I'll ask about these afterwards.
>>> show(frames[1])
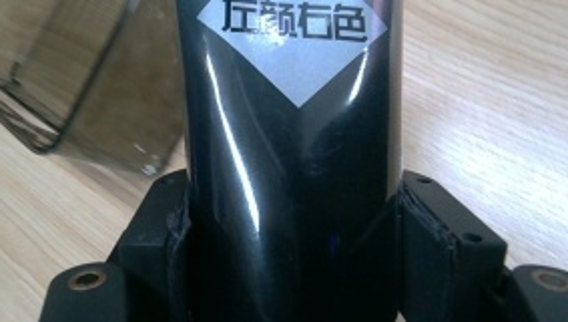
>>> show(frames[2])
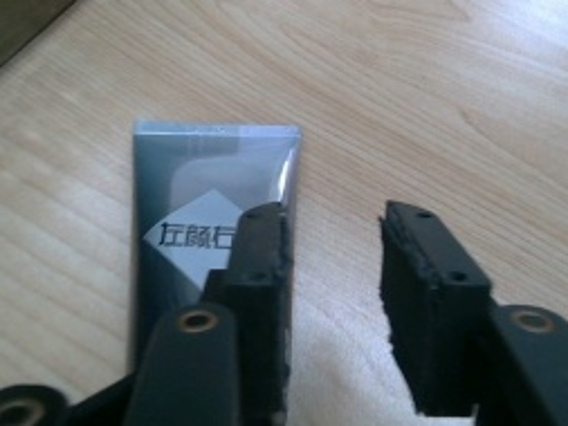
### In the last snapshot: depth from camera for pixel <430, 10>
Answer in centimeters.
21.4

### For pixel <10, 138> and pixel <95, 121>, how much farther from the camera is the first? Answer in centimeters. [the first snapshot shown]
9.6

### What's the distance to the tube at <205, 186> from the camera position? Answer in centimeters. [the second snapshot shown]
15.4

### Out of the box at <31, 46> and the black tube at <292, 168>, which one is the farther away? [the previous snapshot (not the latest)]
box

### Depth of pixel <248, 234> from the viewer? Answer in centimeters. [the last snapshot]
9.3

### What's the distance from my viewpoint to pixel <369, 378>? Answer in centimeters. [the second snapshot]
15.1

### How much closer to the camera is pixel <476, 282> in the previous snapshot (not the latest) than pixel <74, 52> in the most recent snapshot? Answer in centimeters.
13.2

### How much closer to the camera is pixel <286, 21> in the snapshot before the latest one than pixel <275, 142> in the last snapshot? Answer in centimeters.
8.9

